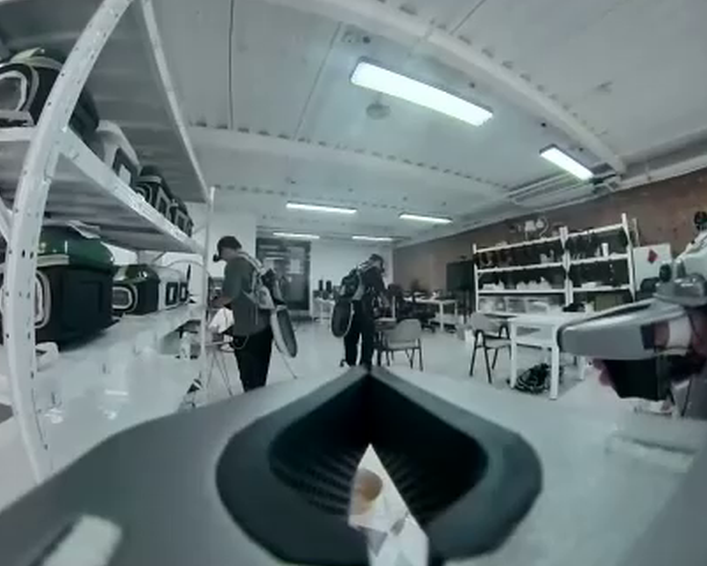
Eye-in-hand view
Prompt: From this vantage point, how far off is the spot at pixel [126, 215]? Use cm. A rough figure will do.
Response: 70 cm

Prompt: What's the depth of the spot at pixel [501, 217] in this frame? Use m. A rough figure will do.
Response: 4.39 m

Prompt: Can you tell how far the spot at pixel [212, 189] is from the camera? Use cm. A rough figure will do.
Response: 200 cm

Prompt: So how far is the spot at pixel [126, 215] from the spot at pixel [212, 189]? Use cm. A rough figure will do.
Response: 148 cm

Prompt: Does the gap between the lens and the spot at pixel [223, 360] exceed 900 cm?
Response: no

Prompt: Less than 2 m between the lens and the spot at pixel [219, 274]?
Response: no

